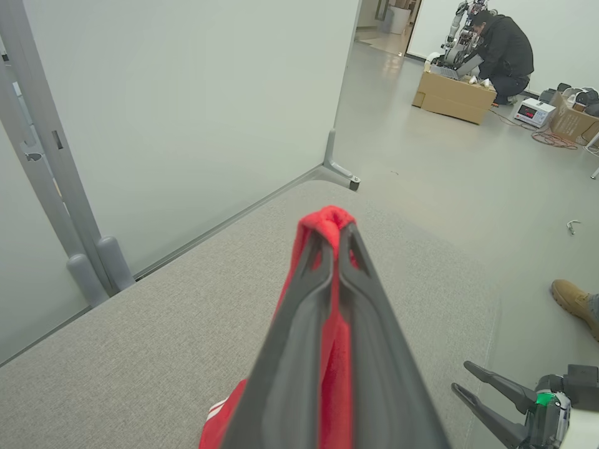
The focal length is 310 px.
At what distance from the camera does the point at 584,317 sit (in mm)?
950

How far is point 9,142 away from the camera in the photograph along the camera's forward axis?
48.2 cm

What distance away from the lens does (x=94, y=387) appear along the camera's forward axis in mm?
365

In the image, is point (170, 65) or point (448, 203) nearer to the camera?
point (170, 65)

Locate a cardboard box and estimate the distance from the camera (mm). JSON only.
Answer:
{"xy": [453, 96], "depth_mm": 2376}

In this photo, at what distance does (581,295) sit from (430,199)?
2.346 feet

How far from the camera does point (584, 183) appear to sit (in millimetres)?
1831

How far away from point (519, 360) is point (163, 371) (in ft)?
3.187

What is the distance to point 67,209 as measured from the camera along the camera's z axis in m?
0.611

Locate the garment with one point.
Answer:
[326, 214]

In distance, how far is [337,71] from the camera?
1092 mm

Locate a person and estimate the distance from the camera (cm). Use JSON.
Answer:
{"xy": [504, 50], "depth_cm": 271.1}

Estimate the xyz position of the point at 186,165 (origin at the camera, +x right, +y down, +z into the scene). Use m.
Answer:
(-0.281, -0.149, 0.784)

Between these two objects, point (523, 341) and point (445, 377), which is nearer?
point (445, 377)

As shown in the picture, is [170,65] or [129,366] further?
[170,65]

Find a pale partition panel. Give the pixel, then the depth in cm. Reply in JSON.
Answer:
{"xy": [175, 111], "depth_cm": 68.7}

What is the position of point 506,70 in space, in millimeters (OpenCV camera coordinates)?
(2055, -1536, 2768)

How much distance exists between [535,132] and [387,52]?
2.476 m

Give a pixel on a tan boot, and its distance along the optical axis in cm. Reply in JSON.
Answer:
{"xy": [578, 305], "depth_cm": 95.5}

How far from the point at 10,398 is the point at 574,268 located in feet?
5.635

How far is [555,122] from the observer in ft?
8.206

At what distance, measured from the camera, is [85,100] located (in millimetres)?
542
